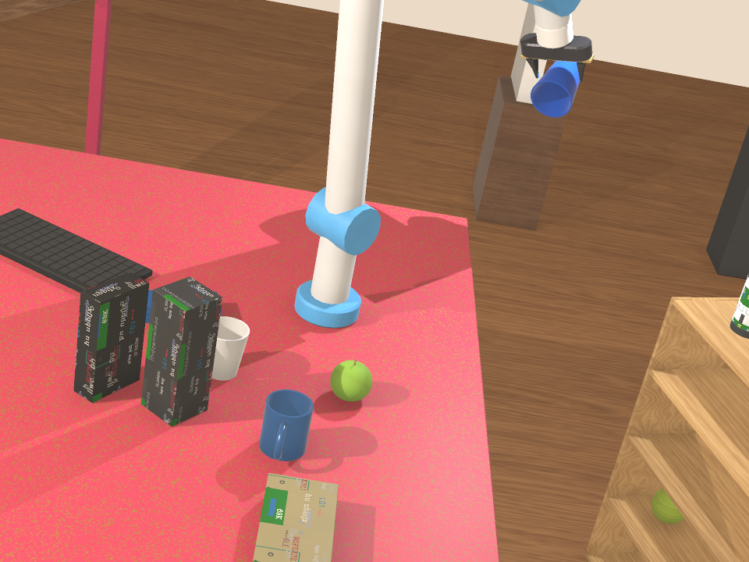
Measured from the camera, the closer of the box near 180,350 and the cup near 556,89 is the box.
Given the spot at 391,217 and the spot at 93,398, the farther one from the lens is the spot at 391,217.
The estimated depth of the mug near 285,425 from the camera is 1.70 metres.
